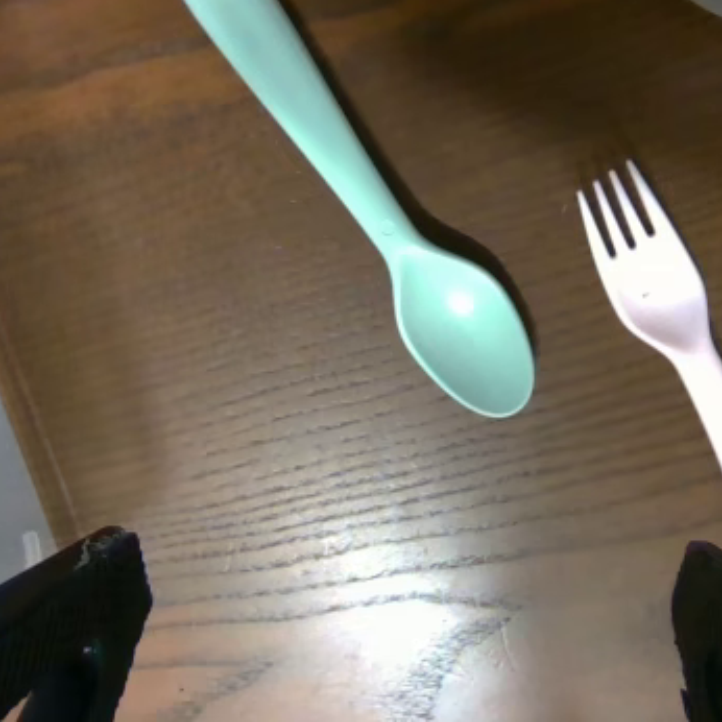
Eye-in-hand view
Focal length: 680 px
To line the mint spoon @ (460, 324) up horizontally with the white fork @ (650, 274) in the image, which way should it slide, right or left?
Right.
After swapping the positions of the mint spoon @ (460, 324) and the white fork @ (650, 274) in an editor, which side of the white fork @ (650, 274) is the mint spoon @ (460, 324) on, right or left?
Right.
